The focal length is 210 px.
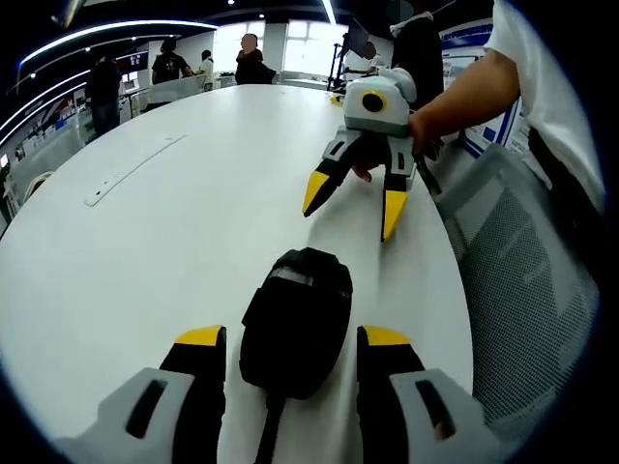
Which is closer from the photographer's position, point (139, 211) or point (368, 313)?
point (368, 313)

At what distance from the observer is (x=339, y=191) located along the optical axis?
0.952 ft

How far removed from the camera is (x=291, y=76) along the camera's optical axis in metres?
3.94

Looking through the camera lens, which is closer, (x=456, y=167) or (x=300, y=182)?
(x=300, y=182)

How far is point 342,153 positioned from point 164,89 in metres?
1.69

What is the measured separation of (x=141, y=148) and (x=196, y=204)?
0.34 metres

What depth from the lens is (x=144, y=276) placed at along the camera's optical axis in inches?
6.05

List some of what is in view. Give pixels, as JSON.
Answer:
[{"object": "mesh chair", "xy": [523, 279]}]

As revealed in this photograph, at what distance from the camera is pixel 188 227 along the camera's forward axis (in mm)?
206

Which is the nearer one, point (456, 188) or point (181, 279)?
point (181, 279)

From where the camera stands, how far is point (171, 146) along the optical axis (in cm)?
35.7

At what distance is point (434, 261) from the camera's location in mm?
219

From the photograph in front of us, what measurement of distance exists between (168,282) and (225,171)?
0.20 metres

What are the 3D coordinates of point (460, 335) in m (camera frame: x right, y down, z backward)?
(0.172, 0.107, -0.149)

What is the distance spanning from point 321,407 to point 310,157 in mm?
373

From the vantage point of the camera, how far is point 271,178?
0.29m

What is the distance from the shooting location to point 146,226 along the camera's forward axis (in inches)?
7.71

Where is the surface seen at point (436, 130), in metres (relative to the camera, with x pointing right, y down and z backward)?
(0.213, -0.168, -0.235)
